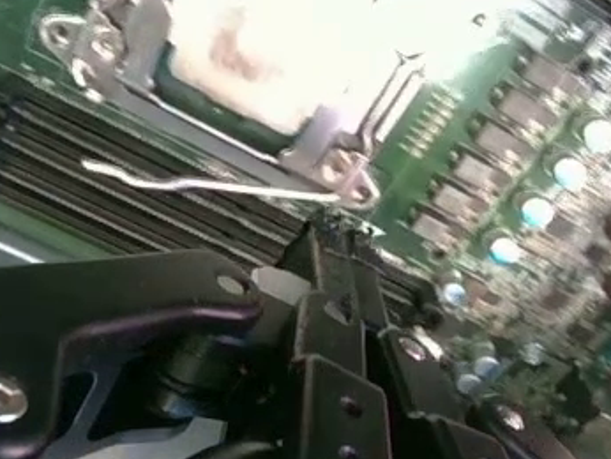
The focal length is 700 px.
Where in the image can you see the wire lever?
(191, 182)

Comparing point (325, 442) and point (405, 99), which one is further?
point (405, 99)

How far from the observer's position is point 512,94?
0.19 m

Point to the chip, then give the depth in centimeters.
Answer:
[285,22], 18.0 centimeters

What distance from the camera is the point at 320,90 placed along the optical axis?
18.9 cm

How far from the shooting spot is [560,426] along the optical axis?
24.6 centimetres

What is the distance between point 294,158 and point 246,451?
12.3cm

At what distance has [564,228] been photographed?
21.6 cm

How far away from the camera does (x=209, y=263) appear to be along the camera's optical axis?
112mm

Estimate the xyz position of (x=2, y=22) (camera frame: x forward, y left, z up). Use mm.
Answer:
(186, 79, 54)

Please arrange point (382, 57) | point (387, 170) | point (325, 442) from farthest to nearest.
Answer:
1. point (387, 170)
2. point (382, 57)
3. point (325, 442)

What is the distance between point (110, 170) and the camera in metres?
0.20

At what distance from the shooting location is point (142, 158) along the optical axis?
7.96 inches

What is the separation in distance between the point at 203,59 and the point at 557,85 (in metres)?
0.09

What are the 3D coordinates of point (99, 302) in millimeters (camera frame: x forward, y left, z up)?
(89, 27, -9)

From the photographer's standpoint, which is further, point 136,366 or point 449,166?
point 449,166

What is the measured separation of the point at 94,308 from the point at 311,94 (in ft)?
0.37

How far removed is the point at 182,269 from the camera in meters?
0.11
